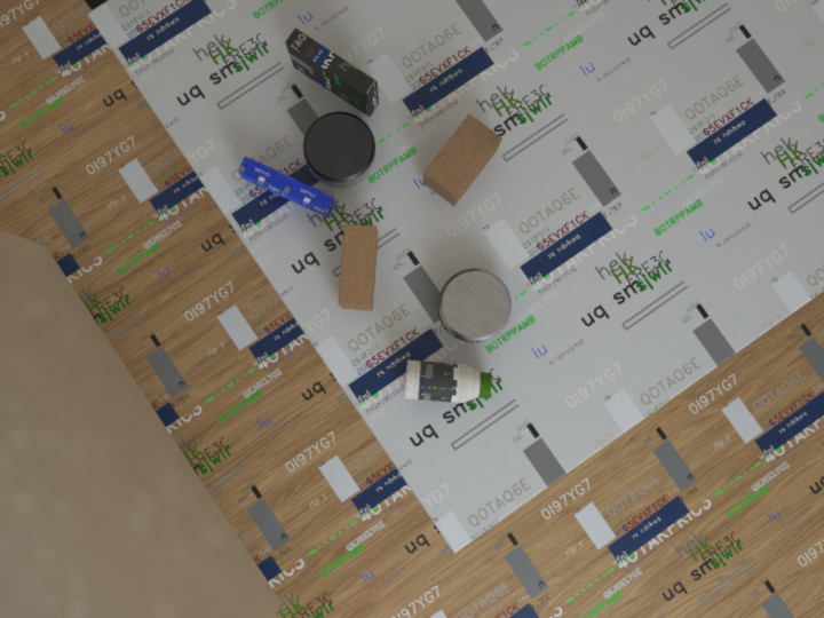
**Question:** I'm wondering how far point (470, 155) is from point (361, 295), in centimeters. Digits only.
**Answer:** 20.6

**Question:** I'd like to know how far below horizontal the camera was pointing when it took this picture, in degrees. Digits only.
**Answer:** 85

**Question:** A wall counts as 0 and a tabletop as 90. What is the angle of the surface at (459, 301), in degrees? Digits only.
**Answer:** 90

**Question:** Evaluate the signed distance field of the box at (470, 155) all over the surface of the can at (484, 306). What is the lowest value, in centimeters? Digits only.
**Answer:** 8.1

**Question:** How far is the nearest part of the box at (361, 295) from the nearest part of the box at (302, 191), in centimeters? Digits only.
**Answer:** 2.9

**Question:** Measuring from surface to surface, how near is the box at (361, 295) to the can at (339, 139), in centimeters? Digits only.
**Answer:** 5.5

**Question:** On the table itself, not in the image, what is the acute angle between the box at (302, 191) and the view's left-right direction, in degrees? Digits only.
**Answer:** 25

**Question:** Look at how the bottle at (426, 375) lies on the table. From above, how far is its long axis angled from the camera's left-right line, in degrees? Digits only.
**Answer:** 4

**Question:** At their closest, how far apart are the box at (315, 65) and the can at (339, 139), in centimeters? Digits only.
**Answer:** 1.4

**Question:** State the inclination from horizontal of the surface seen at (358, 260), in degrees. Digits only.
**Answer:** 0

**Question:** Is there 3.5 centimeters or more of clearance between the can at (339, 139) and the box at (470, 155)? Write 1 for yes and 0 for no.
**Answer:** 1

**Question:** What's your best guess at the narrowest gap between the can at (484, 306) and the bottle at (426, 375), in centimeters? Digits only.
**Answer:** 2.7

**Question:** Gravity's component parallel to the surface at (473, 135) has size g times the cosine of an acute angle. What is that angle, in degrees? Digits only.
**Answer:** 90

